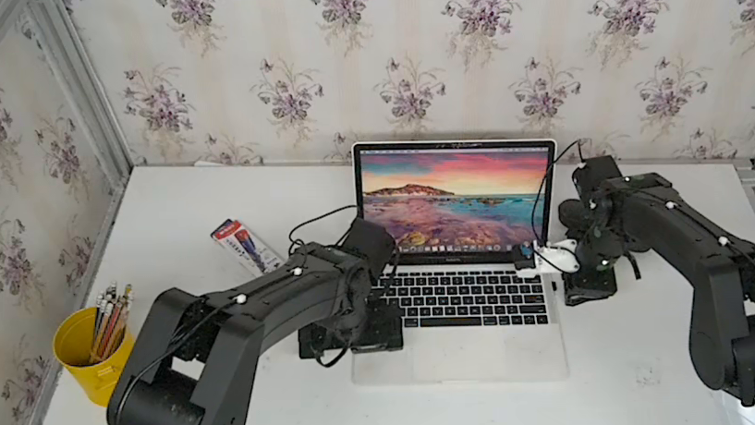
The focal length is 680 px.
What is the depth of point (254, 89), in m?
1.158
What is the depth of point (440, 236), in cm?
105.8
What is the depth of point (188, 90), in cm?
115.4
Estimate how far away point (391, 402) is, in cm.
93.3
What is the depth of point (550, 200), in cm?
103.4
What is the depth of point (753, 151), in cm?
126.9
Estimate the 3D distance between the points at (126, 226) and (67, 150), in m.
0.152
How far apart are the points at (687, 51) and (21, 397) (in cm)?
114.9
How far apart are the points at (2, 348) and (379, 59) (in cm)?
70.6
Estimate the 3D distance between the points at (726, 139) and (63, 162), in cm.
115.4
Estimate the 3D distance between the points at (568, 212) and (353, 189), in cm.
36.5
